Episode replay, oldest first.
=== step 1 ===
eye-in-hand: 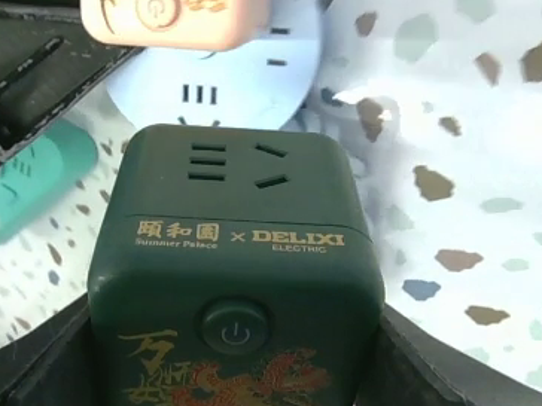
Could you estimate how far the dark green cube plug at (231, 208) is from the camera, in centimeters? Depth: 12 centimeters.
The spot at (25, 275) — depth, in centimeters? Roughly 49 centimeters from the viewpoint.
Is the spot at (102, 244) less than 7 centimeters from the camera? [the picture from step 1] no
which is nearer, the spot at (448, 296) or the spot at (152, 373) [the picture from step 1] The spot at (152, 373), it seems.
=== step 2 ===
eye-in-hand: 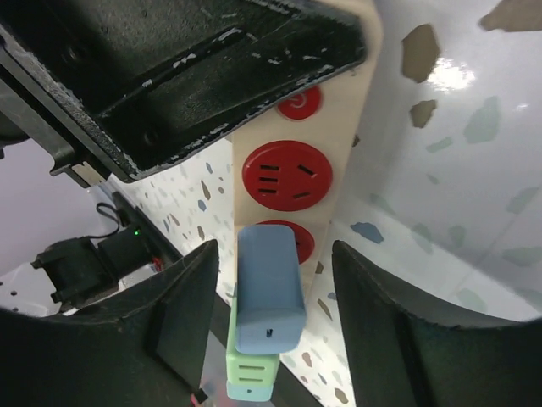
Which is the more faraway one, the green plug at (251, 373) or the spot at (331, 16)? The more distant is the green plug at (251, 373).
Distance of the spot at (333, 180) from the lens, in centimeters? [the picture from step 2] Roughly 14 centimeters from the viewpoint.
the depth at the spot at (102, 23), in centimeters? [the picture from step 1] Roughly 19 centimeters from the viewpoint.
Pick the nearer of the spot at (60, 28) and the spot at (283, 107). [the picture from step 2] The spot at (60, 28) is nearer.
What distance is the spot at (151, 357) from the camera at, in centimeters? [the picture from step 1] I'd estimate 11 centimeters.
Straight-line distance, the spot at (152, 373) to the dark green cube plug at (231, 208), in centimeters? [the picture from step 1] They're about 4 centimeters apart.
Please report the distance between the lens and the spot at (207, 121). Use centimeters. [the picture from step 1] Its depth is about 26 centimeters.
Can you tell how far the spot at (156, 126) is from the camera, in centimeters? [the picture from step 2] 10 centimeters.
